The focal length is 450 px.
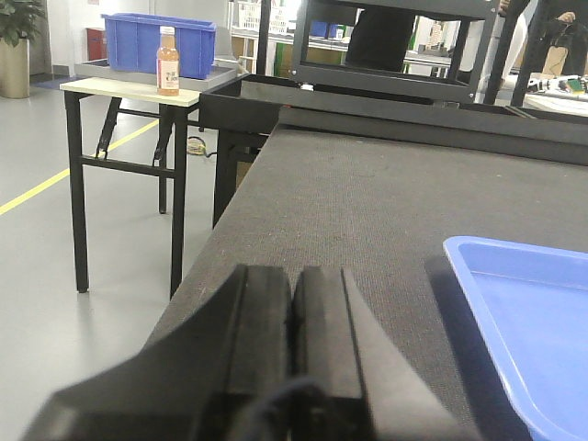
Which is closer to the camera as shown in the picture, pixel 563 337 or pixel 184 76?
pixel 563 337

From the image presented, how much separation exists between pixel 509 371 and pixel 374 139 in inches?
28.82

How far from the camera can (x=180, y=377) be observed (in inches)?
2.67

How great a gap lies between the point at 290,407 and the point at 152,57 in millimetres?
1524

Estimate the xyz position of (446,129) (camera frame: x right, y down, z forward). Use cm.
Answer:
(36.1, -15.7, 100.5)

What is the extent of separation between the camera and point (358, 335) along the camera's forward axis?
87mm

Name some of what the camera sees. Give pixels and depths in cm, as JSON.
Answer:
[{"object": "blue tray", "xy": [524, 322], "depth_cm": 38.6}]

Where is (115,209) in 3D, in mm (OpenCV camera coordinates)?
(-901, 52, 2442)

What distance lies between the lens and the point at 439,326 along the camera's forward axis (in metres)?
0.374

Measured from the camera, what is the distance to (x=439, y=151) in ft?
3.025

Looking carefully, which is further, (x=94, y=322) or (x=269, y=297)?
(x=94, y=322)

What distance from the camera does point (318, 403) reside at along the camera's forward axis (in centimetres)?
7.1

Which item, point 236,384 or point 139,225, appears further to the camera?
point 139,225

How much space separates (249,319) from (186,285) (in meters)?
0.312

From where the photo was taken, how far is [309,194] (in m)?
0.633

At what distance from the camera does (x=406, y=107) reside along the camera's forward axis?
1.023 meters

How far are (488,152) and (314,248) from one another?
62.9 centimetres

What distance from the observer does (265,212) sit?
557 millimetres
